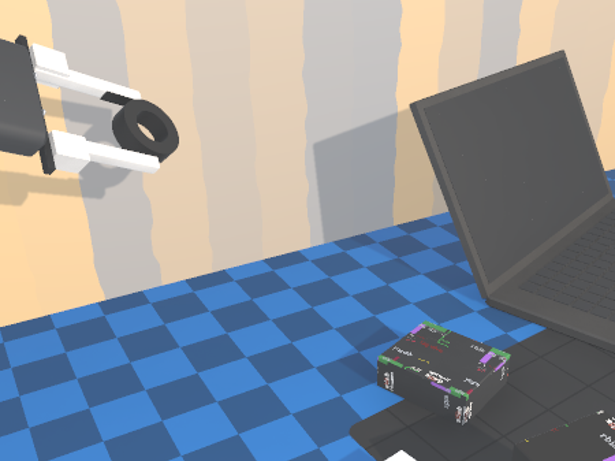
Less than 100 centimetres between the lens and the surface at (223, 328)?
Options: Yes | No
Yes
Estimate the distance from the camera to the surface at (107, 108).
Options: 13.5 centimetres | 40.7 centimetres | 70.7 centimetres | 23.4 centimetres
70.7 centimetres
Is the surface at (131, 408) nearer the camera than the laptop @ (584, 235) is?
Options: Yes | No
Yes
